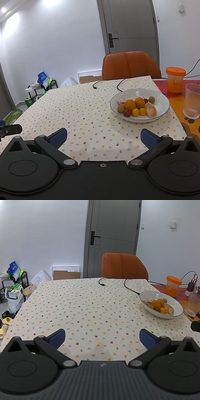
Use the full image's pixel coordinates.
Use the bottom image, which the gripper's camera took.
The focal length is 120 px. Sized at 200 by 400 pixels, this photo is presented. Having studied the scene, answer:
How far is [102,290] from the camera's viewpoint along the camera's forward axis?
0.568 metres

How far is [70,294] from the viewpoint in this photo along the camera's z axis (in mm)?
502

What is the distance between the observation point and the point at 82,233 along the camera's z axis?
5.124 ft

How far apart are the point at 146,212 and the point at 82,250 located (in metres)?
1.240

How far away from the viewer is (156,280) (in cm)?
137.1

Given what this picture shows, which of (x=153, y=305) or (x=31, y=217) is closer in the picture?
(x=153, y=305)

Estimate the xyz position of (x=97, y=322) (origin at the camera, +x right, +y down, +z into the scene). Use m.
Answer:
(-0.009, 0.072, 0.356)

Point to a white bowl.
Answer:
(176, 304)

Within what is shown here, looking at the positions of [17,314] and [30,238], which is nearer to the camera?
[17,314]

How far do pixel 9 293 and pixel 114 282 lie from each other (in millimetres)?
1630

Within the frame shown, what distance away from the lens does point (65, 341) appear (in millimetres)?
278

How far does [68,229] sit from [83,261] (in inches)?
23.46

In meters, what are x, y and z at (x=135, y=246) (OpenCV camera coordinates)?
(0.626, -0.945, 1.792)

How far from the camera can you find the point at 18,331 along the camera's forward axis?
27.7cm

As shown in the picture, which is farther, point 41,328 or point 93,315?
point 93,315

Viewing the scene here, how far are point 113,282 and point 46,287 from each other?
38.0 cm

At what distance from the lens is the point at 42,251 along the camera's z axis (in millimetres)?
1557

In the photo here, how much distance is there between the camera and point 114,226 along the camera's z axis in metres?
1.559
